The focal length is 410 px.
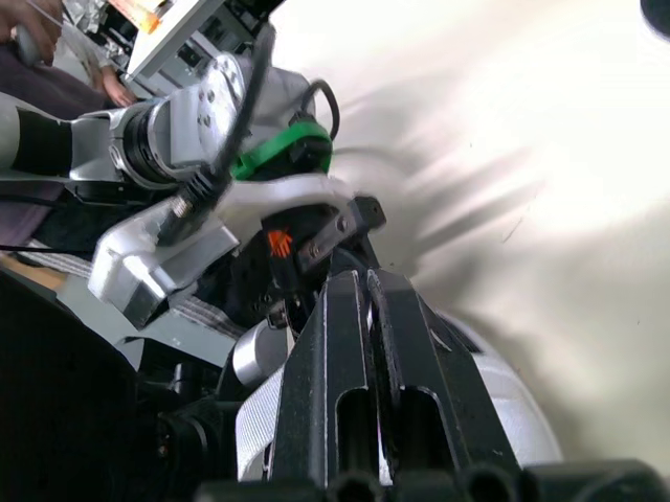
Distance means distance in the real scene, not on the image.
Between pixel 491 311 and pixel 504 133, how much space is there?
0.102 m

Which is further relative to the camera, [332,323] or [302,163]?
[302,163]

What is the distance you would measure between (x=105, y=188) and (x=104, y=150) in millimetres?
30

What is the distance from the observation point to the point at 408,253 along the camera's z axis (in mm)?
226

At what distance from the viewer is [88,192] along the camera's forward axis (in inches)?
12.54

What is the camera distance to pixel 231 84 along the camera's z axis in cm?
20.5

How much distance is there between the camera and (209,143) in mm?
241

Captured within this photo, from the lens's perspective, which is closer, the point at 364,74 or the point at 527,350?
the point at 527,350

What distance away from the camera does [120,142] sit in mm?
298

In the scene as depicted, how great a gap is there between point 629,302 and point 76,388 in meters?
0.289

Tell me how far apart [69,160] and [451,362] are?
345 mm

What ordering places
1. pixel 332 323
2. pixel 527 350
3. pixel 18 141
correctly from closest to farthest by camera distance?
1. pixel 332 323
2. pixel 527 350
3. pixel 18 141

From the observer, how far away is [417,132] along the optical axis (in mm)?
266

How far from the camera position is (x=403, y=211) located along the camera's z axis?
0.242m

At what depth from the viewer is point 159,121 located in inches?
10.52

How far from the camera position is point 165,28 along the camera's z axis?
1.063 meters

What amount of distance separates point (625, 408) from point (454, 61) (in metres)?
0.230

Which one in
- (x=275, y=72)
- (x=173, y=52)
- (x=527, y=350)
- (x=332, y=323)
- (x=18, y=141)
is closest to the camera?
(x=332, y=323)

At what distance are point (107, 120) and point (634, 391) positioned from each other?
0.356 m

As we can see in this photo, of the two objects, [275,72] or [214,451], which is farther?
[214,451]

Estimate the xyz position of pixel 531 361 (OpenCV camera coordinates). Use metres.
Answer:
(0.078, 0.044, 0.162)

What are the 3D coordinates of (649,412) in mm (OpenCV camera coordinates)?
(104, 53, 134)

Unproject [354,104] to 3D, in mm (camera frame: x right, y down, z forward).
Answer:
(15, -118, 328)
